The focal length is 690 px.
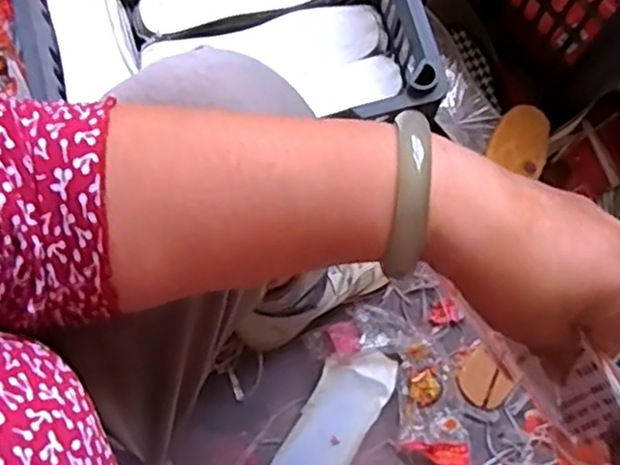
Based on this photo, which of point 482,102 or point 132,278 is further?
point 482,102

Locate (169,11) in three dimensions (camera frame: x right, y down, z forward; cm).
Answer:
(-14.4, -22.8, 70.3)

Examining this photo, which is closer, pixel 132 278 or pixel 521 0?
pixel 132 278

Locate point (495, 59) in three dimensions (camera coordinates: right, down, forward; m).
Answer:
(0.239, -0.224, 0.880)

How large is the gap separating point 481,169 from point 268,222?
9.5 centimetres

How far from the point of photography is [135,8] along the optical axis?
0.709m

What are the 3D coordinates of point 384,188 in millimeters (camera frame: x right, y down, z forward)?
(31, -19, 287)

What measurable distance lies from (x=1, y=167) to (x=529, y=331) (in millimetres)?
231

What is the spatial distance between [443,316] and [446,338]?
0.083 ft

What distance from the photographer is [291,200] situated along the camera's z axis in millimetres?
293

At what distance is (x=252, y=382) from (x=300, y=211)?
0.548 m

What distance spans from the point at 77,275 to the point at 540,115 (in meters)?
0.620

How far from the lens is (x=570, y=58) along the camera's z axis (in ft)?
2.589

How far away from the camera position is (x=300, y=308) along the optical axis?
69.2cm

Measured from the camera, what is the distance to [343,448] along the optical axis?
77.3 centimetres

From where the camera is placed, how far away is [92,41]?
25.74 inches

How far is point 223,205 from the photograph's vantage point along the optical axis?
0.294 m

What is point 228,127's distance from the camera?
305mm

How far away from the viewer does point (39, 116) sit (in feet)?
1.011

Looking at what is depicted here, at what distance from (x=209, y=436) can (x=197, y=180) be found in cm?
57.2
